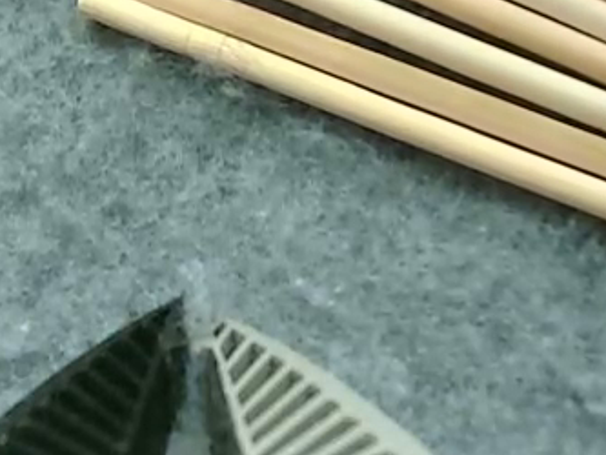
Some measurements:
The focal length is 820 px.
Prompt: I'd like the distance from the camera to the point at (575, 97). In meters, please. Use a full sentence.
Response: Relative to the camera, the point at (575, 97) sits at a depth of 0.132m.

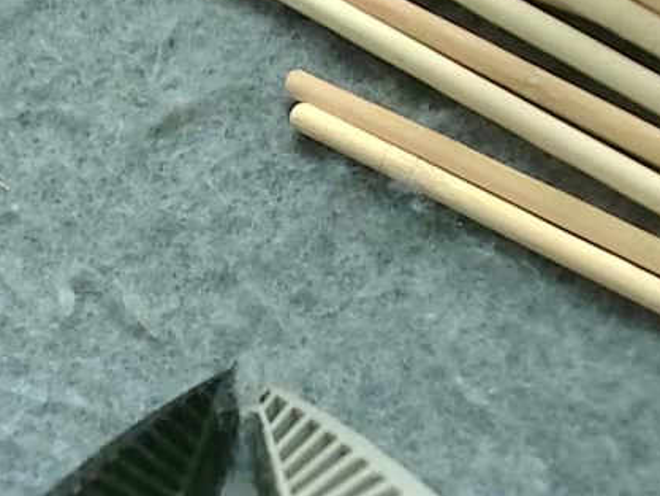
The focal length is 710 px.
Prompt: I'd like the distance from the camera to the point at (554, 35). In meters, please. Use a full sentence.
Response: Relative to the camera, the point at (554, 35) sits at a depth of 0.140m.

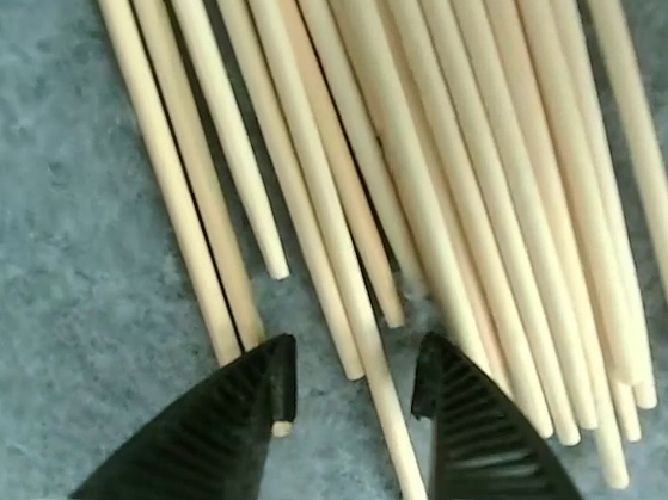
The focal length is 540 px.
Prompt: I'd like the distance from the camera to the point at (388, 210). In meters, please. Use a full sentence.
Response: Relative to the camera, the point at (388, 210) sits at a depth of 0.120m.

